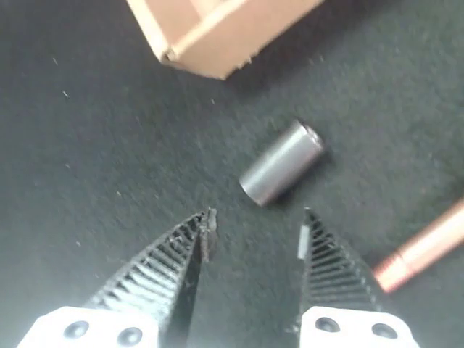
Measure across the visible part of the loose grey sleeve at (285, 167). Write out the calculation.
Actual size ~ 2.0 cm
Edge pixels: (267, 149), (298, 180)
Size in pixels = sqrt((298 - 267)**2 + (180 - 149)**2) = 44 px
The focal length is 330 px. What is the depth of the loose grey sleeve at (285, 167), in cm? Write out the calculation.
Distance = focal length * actual size / size in pixels = 330 * 2.0 / 44 = 15.0 cm
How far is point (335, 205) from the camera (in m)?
0.14
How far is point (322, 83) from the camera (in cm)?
14.2
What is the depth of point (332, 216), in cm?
14.6
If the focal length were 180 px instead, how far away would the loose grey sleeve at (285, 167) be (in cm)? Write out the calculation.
Distance = focal length * actual size / size in pixels = 180 * 2.0 / 44 = 8.2 cm
